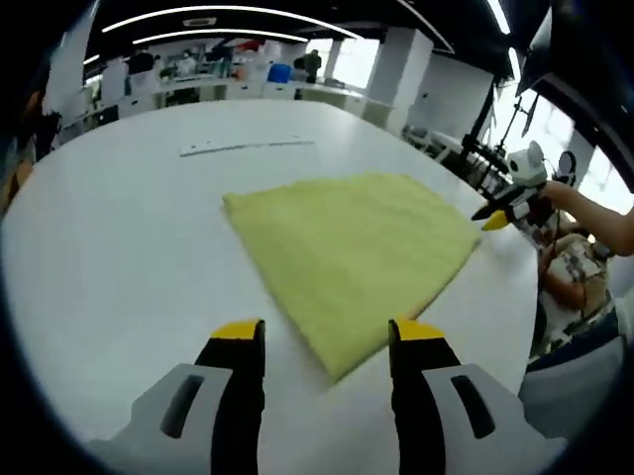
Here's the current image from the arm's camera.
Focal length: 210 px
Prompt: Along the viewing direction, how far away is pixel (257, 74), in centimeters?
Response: 170.5 centimeters.

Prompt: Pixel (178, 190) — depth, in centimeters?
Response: 22.6 centimeters or so.

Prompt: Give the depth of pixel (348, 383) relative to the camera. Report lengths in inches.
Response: Depth: 4.7 inches.

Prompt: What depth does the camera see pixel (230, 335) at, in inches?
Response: Estimated at 3.4 inches.

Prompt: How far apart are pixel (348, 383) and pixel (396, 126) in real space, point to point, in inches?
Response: roughly 177.1 inches

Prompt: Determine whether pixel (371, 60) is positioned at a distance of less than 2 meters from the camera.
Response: Nope.

